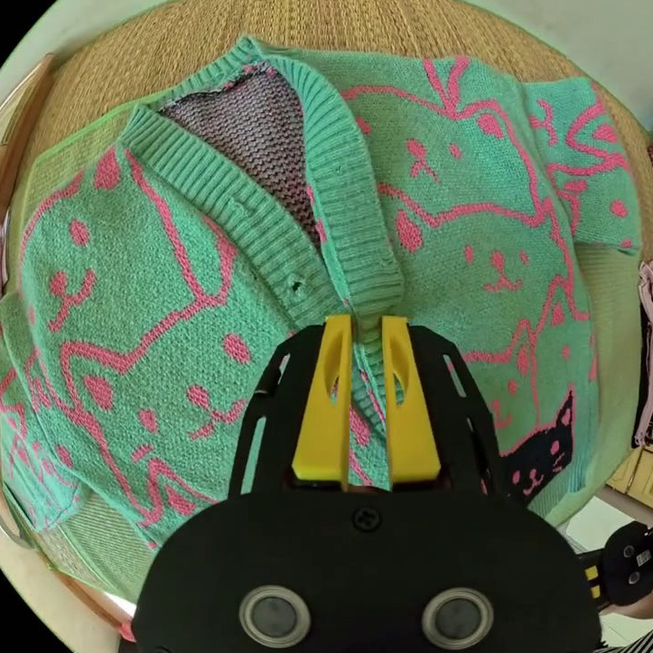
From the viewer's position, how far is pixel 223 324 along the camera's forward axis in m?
0.187

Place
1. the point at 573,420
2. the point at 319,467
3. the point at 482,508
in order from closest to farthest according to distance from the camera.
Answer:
the point at 482,508 → the point at 319,467 → the point at 573,420

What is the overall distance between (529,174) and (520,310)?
14.6 centimetres

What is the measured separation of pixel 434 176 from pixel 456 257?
7.6cm

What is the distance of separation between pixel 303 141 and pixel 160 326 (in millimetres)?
188

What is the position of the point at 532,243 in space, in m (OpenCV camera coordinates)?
(0.205, -0.087, 0.194)

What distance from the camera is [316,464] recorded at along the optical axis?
0.211ft

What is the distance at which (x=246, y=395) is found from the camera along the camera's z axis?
0.193 metres

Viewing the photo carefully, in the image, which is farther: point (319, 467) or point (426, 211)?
point (426, 211)

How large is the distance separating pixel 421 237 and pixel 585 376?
1.004ft

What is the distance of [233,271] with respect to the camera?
17.7cm

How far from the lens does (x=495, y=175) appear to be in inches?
7.31

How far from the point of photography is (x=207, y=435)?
0.194 metres

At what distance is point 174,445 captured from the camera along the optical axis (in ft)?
0.625

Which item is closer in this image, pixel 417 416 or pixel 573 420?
pixel 417 416

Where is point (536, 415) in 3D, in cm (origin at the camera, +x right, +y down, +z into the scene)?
(24.2, 10.7, 21.9)

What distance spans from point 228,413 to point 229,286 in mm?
99

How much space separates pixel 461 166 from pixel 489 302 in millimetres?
133

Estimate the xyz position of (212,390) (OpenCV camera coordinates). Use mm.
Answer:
(-92, 50, 192)

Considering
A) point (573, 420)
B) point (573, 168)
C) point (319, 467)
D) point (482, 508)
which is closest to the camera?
point (482, 508)

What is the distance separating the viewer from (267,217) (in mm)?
178

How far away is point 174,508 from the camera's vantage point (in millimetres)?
193
